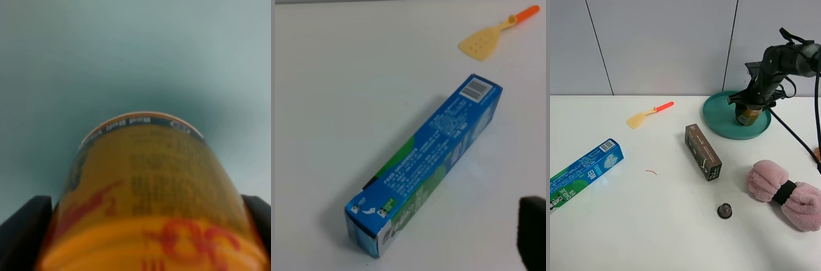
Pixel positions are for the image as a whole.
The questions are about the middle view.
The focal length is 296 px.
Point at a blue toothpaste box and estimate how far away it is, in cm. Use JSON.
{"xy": [427, 161], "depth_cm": 30.9}
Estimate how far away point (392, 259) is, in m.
0.30
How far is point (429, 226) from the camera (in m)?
0.33
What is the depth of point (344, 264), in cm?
30.3
